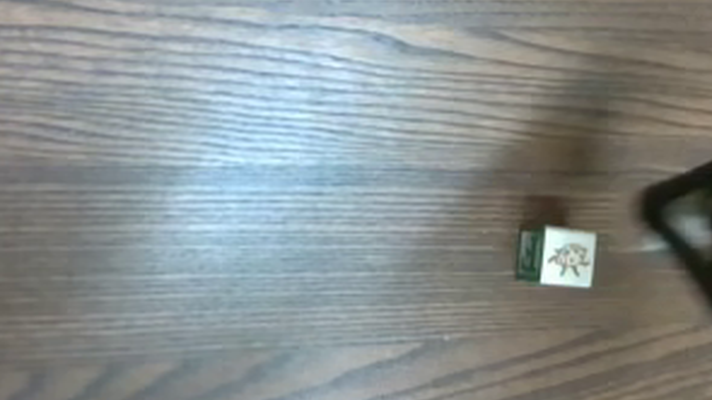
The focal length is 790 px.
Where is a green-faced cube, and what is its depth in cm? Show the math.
Location: (558, 249)
Opposite edges: (517, 256), (594, 256)
Span in the image = 594 − 517 = 77 px
True span ≈ 4.1 cm
Depth = focal length × true span / span in the image = 790 × 4.1 / 77 = 42.1 cm
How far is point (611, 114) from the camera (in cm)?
44.3
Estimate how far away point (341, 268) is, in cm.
39.4
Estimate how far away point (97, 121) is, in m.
0.347
